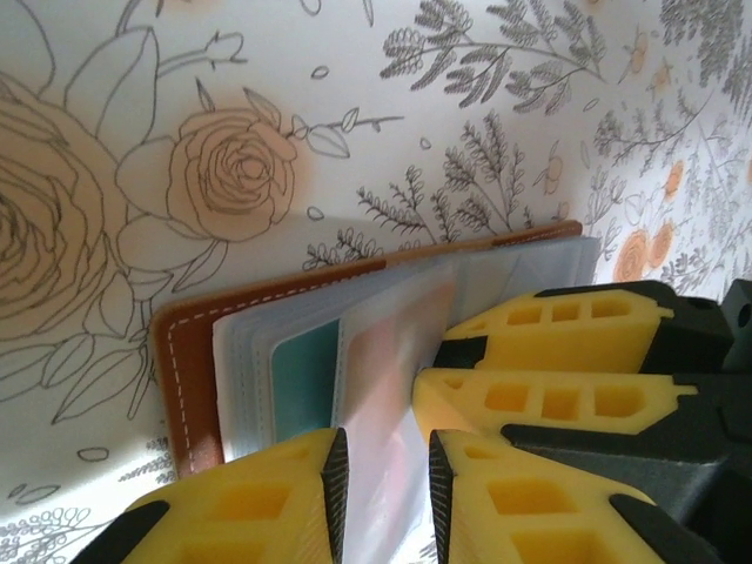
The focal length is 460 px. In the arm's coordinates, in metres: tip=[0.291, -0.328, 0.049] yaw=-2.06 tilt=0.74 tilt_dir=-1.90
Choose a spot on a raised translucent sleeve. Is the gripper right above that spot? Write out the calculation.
Raised translucent sleeve: pixel (394, 353)
Where the gripper would land: (339, 413)
Gap right in the image: about 0.021 m
Gap up in the image: about 0.007 m
Image right, in the arm's axes = (cos(yaw), sin(yaw)) = (cos(-2.06), sin(-2.06)) = (-0.470, -0.883)
Image up, in the arm's axes = (-sin(yaw), cos(yaw)) = (0.883, -0.470)
Move = gap right * image right + gap up * image up = 0.021 * (-0.470, -0.883) + 0.007 * (0.883, -0.470) = (-0.004, -0.022) m
New position = tip + move = (0.291, -0.328) + (-0.004, -0.022) = (0.287, -0.350) m
Length of the move = sqrt((-0.004)^2 + (-0.022)^2) = 0.022 m
Lined up (within 0.02 m)? 0.022 >= 0.02, so no
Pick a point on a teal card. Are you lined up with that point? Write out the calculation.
Teal card: pixel (303, 382)
Where the gripper would land: (339, 413)
Gap right in the image: about -0.006 m
Gap up in the image: about 0.008 m
Image right, in the arm's axes = (cos(yaw), sin(yaw)) = (cos(-2.06), sin(-2.06)) = (-0.470, -0.883)
Image up, in the arm's axes = (-sin(yaw), cos(yaw)) = (0.883, -0.470)
Move = gap right * image right + gap up * image up = -0.006 * (-0.470, -0.883) + 0.008 * (0.883, -0.470) = (0.010, 0.002) m
New position = tip + move = (0.291, -0.328) + (0.010, 0.002) = (0.301, -0.326) m
Length of the move = sqrt(0.010^2 + 0.002^2) = 0.010 m
Lined up (within 0.02 m)? 0.010 < 0.02, so yes
